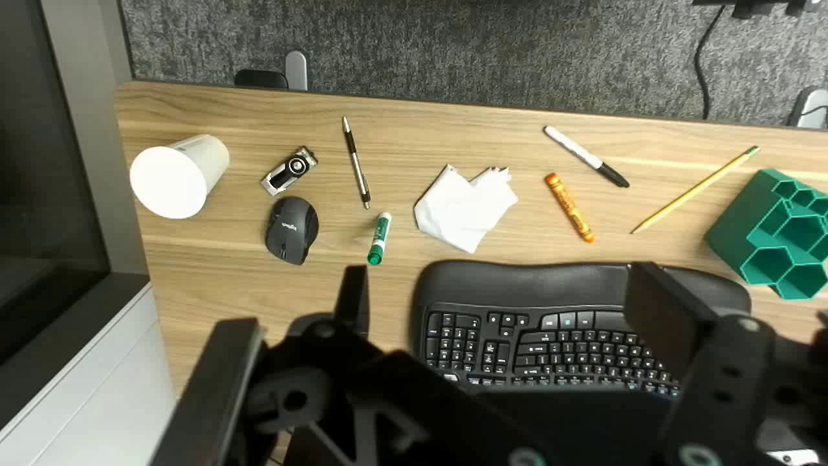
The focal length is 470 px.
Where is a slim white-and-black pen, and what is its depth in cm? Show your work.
Position in the image: (585, 155)
Opposite edges: (545, 127), (628, 186)
Span in pixels = √((628 - 545)² + (186 - 127)²) = 102 px
Actual span ≈ 14.0 cm
Distance from the camera = focal length · actual span / span in pixels = 470 · 14.0 / 102 = 64.5 cm
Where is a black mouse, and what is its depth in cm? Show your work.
Position in the image: (292, 229)
Opposite edges: (276, 257), (305, 200)
Span in pixels = √((305 - 276)² + (257 - 200)²) = 64 px
Actual span ≈ 9.0 cm
Distance from the camera = focal length · actual span / span in pixels = 470 · 9.0 / 64 = 66.1 cm
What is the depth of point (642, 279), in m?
0.15
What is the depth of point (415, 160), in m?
0.64
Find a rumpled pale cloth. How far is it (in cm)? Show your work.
Position in the image: (462, 211)
Opposite edges: (436, 239), (494, 167)
Span in pixels = √((494 - 436)² + (239 - 167)²) = 92 px
Actual span ≈ 12.9 cm
Distance from the camera = focal length · actual span / span in pixels = 470 · 12.9 / 92 = 65.9 cm
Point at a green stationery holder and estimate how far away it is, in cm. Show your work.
Position in the image: (744, 227)
Opposite edges: (754, 284), (802, 184)
Span in pixels = √((802 - 754)² + (284 - 184)²) = 111 px
Actual span ≈ 13.3 cm
Distance from the camera = focal length · actual span / span in pixels = 470 · 13.3 / 111 = 56.3 cm
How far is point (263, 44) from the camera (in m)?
1.32
